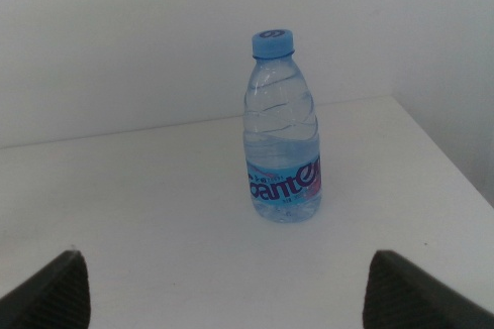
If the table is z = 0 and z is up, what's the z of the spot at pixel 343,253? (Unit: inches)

Its height is 0.0 inches.

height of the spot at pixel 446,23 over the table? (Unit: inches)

It's 3.6 inches up.

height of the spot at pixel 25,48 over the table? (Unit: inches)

It's 5.3 inches up.

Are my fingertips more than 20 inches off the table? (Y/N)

N

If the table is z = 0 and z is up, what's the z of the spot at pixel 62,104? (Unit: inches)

Its height is 2.1 inches.

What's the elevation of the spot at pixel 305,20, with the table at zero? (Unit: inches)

It's 4.7 inches up.

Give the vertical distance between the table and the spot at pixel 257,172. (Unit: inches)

It's 2.1 inches up.

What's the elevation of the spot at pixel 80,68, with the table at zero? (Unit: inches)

It's 3.9 inches up.

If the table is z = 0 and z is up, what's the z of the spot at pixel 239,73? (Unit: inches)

Its height is 2.4 inches.

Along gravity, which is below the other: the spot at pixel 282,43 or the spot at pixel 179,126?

The spot at pixel 179,126 is lower.

